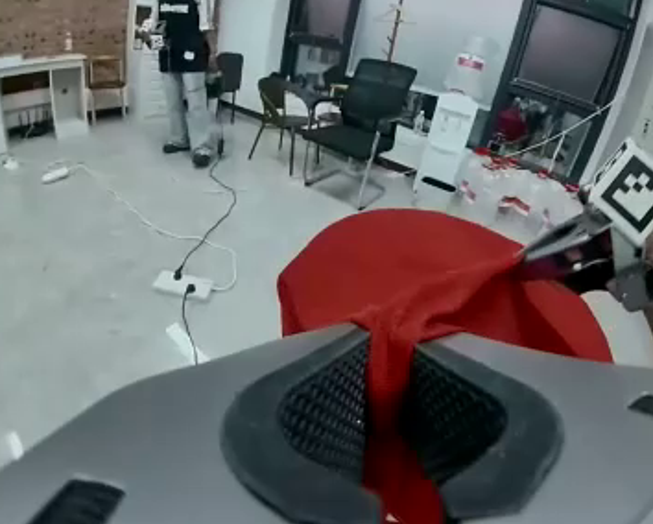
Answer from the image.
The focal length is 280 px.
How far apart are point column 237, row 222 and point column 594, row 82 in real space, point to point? About 9.5 feet
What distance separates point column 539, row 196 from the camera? About 5.3 feet
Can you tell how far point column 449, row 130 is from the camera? About 5.6 feet
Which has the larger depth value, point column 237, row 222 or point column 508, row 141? Point column 508, row 141
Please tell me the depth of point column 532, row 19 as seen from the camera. About 4.2 feet
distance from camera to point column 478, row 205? About 5.7 feet
